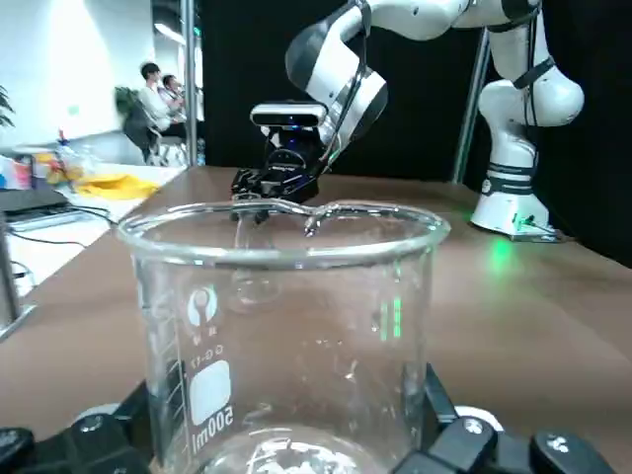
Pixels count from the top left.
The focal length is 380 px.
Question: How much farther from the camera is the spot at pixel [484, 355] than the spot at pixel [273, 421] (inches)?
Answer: 15.1

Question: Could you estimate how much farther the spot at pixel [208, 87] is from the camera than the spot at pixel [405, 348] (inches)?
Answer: 52.5

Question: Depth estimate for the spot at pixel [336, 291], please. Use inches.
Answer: 5.0

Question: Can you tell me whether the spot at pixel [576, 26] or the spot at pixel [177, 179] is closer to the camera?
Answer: spot at pixel [576, 26]

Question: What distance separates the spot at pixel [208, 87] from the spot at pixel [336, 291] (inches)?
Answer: 60.6

